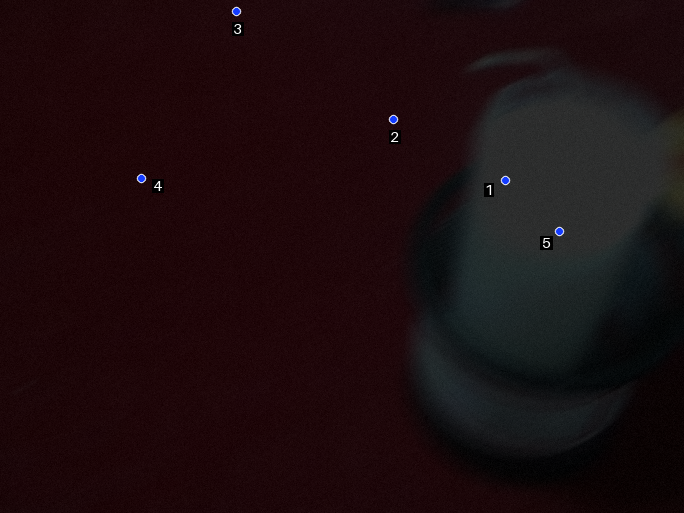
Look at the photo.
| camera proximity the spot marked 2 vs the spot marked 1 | the spot marked 1 |
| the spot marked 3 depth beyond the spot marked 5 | 9.6 inches |
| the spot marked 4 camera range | 17.7 inches |
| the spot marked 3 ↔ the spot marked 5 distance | 11.6 inches |
